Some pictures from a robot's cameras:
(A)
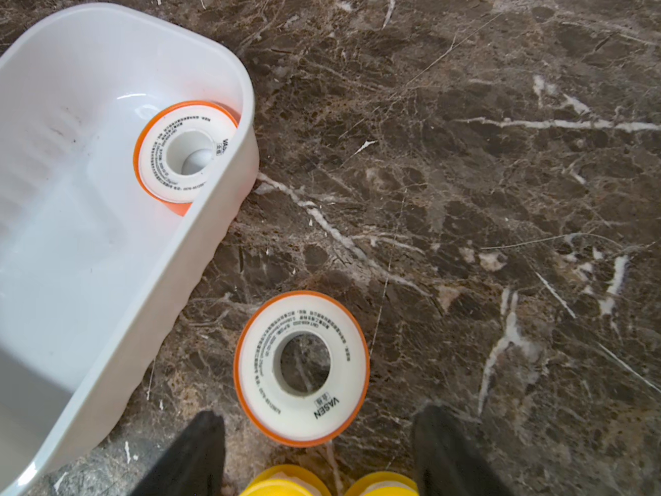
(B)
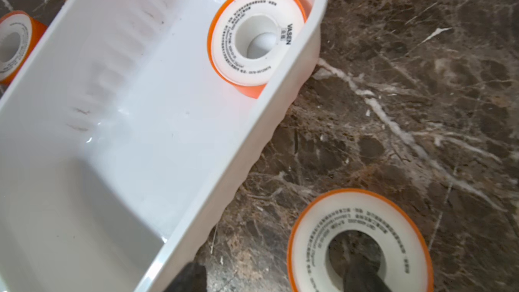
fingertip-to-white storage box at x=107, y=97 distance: 20.4 centimetres
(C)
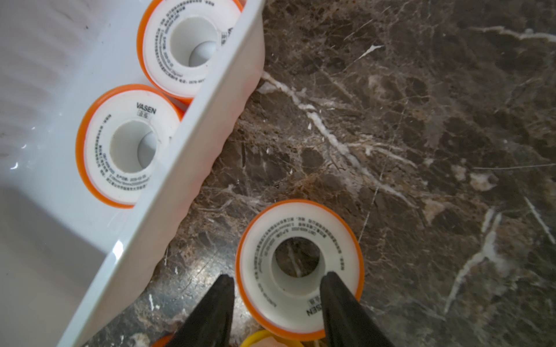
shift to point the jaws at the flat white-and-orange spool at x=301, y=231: 1.3 centimetres right, 0.8 centimetres up
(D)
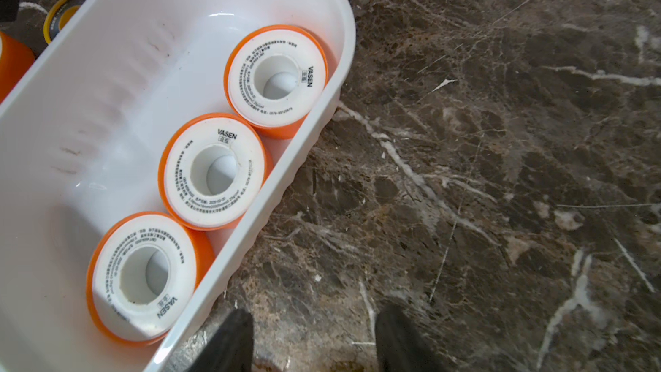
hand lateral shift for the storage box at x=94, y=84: 15.5 centimetres left
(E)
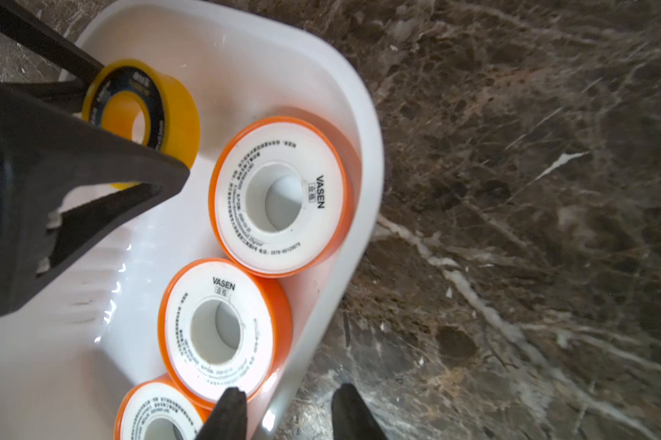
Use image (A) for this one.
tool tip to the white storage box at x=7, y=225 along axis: 14.5 centimetres
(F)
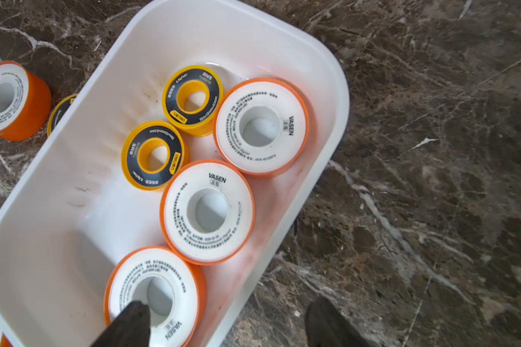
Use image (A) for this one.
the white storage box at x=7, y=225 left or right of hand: Left
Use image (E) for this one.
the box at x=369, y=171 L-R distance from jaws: 2.2 centimetres right
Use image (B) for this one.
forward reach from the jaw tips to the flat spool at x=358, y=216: 4.3 centimetres
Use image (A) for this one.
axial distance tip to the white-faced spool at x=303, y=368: 8.4 centimetres
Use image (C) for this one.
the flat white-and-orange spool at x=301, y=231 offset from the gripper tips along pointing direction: 2.4 centimetres
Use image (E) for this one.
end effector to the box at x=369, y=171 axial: 1.7 centimetres
